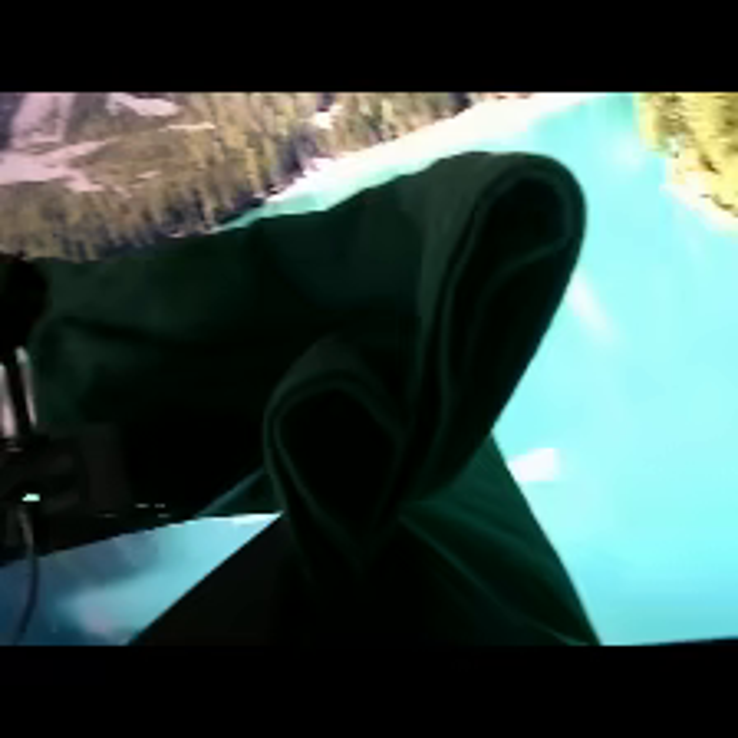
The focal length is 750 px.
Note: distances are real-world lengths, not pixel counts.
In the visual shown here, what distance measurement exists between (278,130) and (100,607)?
0.41m

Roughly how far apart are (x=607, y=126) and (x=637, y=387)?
0.15 meters

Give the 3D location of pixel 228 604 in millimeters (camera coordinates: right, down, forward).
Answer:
(-13, 28, 109)

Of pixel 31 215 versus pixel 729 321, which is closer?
pixel 729 321

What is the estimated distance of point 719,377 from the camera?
415 mm

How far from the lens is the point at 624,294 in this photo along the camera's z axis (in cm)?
43.0

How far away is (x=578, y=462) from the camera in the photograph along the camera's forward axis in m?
0.45

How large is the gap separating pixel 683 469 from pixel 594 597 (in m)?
0.09

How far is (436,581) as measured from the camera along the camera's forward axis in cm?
11.7

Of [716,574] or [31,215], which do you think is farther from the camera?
[31,215]

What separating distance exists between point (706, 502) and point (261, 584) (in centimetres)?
37.9

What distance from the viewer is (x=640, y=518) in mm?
437

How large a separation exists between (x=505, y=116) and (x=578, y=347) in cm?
14.3

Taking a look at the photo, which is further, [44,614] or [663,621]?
[44,614]

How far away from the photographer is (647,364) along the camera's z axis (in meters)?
0.43

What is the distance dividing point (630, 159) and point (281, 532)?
14.63 inches

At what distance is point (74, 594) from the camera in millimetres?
655

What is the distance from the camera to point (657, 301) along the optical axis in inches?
16.68

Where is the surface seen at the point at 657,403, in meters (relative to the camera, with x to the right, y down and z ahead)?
(0.191, -0.004, 0.429)

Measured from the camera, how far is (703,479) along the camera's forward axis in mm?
421

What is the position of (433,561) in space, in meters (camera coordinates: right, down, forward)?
(0.019, 0.025, 0.126)
